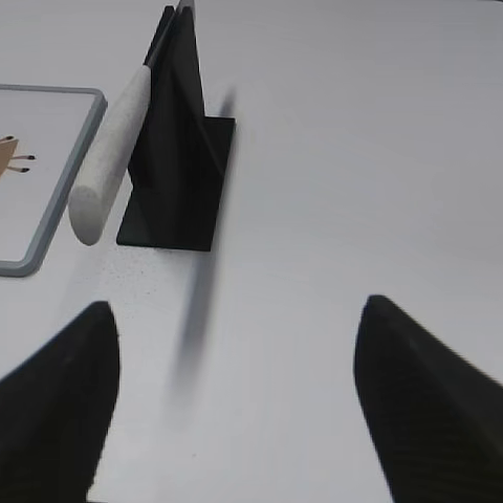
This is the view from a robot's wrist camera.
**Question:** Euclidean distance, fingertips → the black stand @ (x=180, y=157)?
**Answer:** 29.8 centimetres.

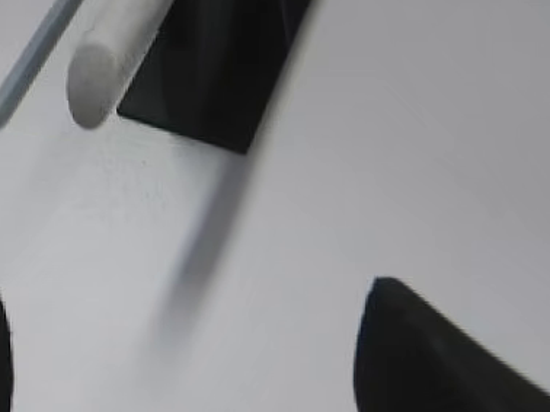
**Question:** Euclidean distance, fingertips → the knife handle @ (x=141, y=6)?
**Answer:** 15.7 centimetres.

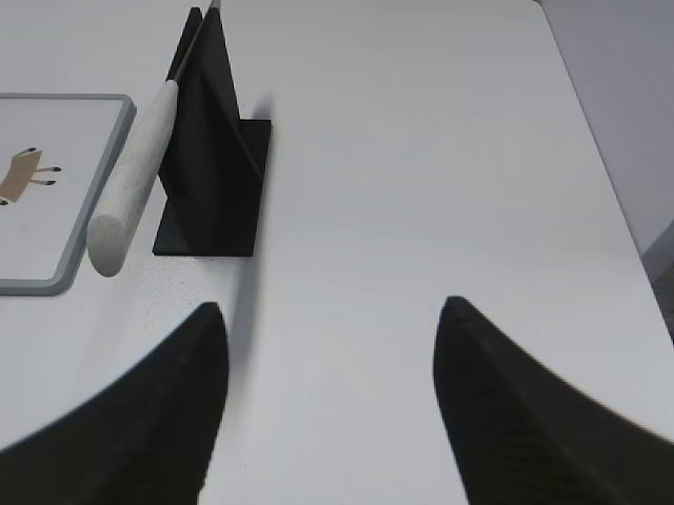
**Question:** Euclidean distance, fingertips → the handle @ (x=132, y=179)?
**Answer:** 17.9 centimetres.

